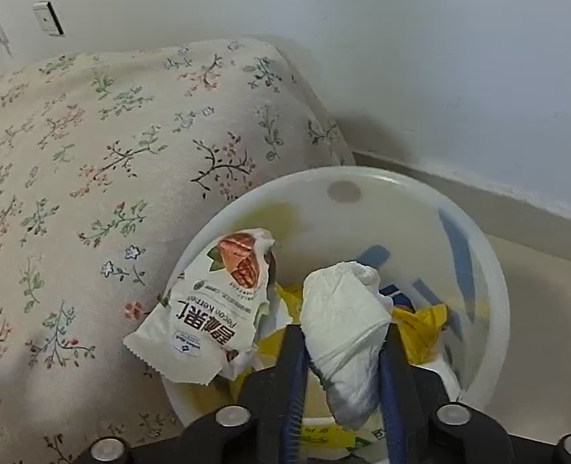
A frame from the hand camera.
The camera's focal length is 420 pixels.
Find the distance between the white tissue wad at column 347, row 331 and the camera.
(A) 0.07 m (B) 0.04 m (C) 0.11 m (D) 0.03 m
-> (C)
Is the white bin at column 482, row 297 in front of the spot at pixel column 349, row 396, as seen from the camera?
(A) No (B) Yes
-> (A)
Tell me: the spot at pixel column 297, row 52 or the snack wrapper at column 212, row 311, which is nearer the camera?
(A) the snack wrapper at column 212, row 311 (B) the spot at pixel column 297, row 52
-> (A)
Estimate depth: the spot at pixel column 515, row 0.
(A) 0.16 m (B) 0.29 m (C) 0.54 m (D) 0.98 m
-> (B)
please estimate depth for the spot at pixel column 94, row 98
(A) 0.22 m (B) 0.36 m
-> (B)
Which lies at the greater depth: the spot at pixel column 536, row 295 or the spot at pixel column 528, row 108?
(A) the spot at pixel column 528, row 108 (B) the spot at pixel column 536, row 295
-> (B)
